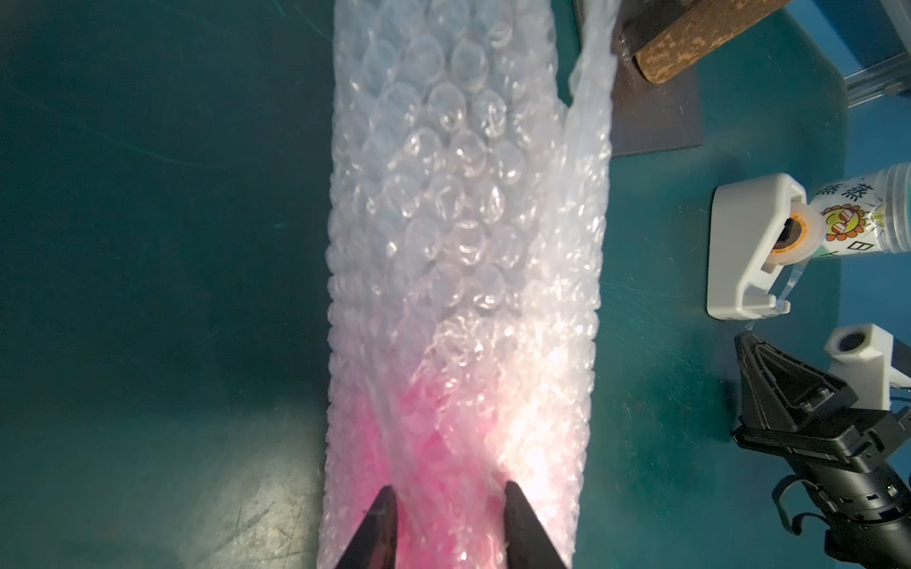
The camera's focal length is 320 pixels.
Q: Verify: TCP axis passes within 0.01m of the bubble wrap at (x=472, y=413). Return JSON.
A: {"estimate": false}
